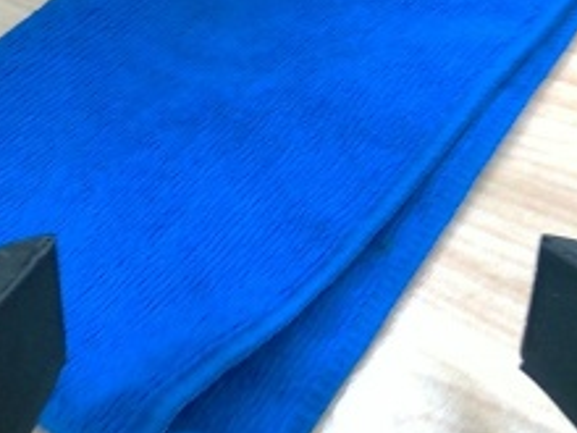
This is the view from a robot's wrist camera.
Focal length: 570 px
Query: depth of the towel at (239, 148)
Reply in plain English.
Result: Approximately 165 mm.
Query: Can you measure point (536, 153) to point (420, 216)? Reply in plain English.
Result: Approximately 41 mm.
